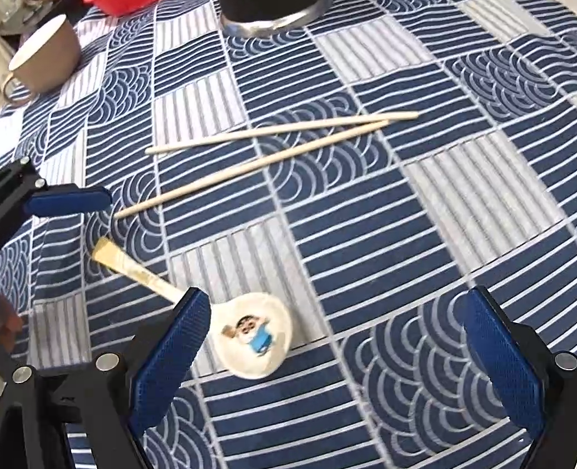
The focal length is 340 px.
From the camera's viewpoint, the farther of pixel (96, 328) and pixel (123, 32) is pixel (123, 32).
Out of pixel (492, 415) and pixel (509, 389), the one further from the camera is pixel (492, 415).
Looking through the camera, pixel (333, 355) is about 156mm away.
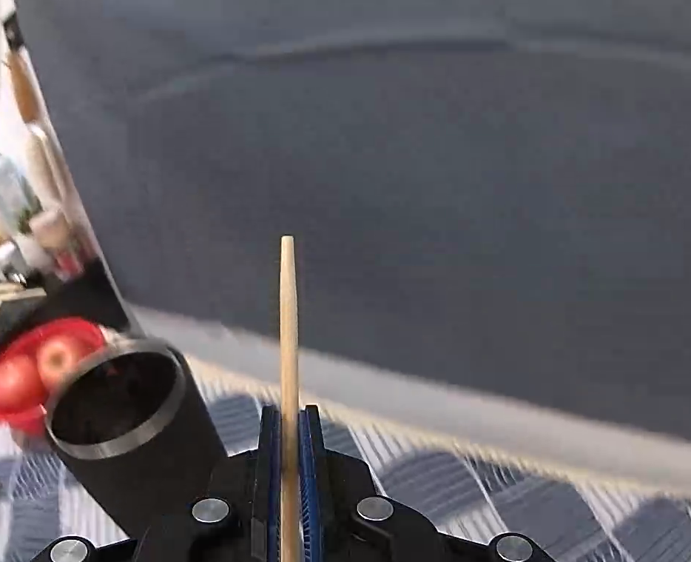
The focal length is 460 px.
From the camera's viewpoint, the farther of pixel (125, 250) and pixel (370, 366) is pixel (125, 250).
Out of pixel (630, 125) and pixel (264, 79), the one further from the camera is pixel (264, 79).
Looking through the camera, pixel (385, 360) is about 452mm away.
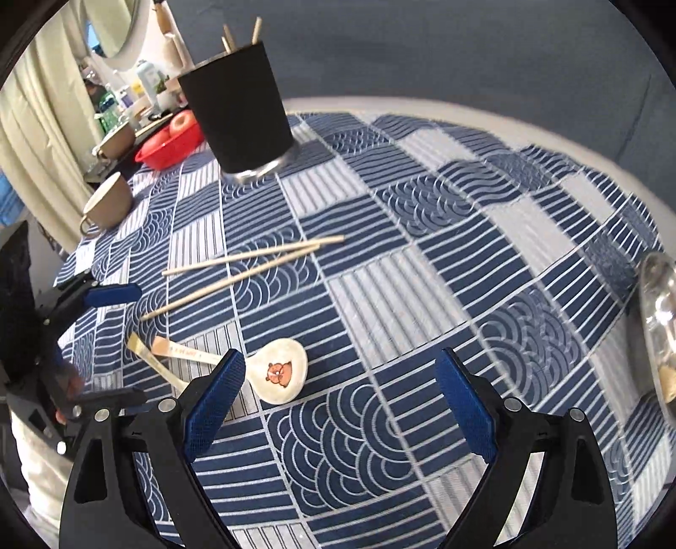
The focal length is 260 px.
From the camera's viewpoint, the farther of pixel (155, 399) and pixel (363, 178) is pixel (363, 178).
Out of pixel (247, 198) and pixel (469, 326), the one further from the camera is pixel (247, 198).
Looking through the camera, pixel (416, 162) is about 254mm away.
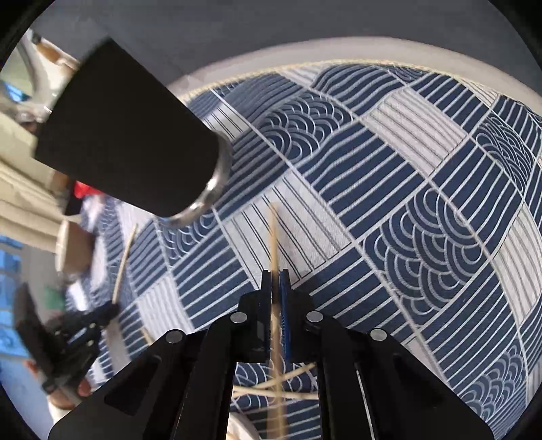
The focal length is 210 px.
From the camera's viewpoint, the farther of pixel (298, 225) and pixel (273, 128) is pixel (273, 128).
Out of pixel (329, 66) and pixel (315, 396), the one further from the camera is pixel (329, 66).
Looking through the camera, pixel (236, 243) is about 163mm away.
